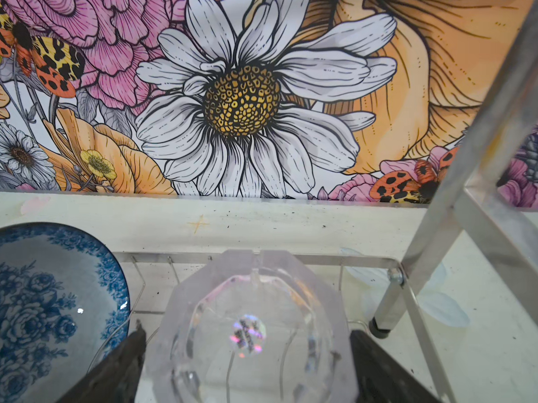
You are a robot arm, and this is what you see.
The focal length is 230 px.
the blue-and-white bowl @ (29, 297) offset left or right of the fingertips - 151mm left
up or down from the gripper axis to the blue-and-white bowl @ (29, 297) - down
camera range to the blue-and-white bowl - 159mm
